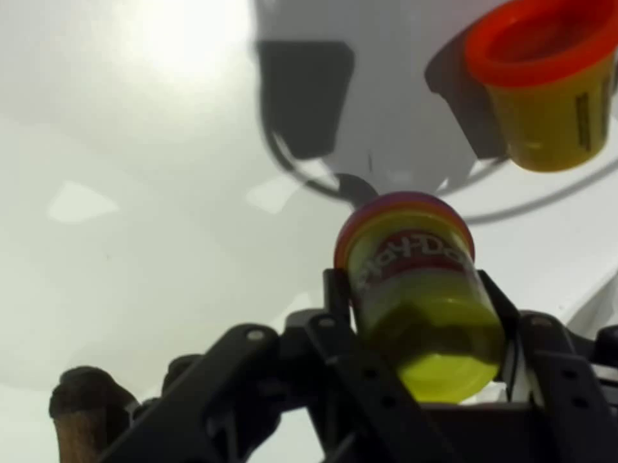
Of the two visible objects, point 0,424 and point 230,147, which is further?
point 0,424

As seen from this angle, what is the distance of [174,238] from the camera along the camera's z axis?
0.239m

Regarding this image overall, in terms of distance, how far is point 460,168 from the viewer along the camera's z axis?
0.746 ft

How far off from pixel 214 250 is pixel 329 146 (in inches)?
3.22

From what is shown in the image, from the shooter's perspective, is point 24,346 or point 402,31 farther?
point 24,346

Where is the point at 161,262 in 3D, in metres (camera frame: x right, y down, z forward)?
(-0.076, 0.016, 0.247)

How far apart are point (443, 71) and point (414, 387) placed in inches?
5.22

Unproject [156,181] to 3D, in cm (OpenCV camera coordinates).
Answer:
(-7.0, -2.3, 21.9)

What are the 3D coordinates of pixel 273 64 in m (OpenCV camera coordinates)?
(-0.014, -0.068, 0.192)

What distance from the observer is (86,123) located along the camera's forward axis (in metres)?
0.201

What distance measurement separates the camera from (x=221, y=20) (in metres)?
0.181

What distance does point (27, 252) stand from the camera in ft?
0.776

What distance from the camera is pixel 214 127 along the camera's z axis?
20.6 centimetres

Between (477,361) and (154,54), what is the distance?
16.1 cm

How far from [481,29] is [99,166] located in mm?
170

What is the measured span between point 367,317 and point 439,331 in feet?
0.066

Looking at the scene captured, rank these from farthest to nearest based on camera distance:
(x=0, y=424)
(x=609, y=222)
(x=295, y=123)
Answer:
(x=0, y=424) > (x=609, y=222) > (x=295, y=123)

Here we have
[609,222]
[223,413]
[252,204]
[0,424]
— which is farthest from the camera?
[0,424]

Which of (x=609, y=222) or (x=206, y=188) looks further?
(x=609, y=222)

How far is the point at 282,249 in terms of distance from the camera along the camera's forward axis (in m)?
0.249

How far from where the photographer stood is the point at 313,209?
0.235 m

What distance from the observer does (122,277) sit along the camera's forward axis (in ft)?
0.821

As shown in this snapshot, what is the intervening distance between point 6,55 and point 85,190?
0.061 meters
